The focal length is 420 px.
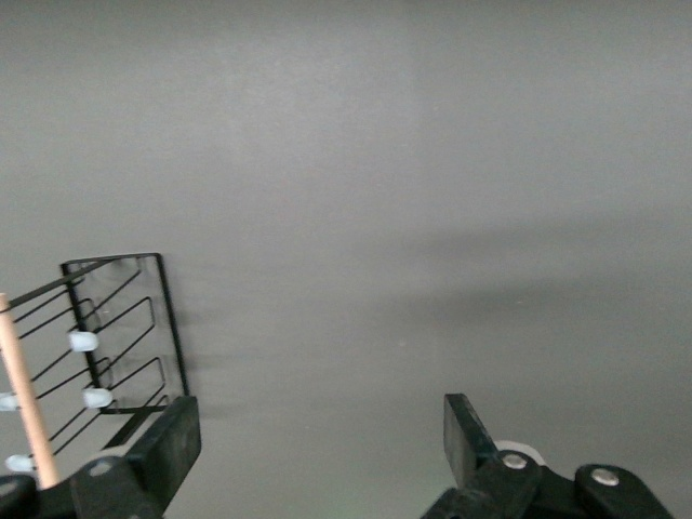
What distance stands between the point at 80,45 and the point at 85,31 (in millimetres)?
17

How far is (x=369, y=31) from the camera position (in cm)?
45.4

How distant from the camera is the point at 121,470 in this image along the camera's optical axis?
0.341ft

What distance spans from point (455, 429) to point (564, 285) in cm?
44.8

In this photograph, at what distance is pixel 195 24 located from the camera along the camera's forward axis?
1.520 ft

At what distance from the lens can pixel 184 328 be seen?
22.23 inches

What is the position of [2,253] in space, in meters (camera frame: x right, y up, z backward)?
(-0.461, 0.014, -0.552)

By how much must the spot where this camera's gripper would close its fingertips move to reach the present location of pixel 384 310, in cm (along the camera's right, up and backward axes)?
(5.5, 0.2, -37.5)

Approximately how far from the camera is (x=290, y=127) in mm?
486

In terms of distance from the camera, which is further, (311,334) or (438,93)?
(311,334)

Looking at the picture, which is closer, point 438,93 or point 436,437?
point 438,93

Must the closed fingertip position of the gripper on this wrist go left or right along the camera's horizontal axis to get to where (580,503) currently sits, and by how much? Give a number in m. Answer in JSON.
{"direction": "right", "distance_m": 0.063}

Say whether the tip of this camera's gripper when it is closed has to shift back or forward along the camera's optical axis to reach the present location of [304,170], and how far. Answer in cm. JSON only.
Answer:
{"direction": "forward", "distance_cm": 33.4}

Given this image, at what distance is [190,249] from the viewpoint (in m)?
0.53

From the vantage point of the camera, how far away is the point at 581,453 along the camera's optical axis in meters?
0.57

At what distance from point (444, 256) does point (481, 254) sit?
0.146 feet

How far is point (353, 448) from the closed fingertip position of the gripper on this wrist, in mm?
478

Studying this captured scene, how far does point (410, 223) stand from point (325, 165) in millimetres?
122

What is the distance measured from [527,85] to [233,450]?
2.021 ft

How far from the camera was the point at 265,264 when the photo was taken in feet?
1.75

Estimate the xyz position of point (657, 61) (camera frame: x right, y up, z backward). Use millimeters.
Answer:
(329, 216, -443)

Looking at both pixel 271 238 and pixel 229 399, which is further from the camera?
pixel 229 399

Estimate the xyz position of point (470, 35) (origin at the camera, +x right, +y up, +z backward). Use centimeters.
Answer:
(13.1, 24.7, -44.8)

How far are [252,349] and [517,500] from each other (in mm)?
508

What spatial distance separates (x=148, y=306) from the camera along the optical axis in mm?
559
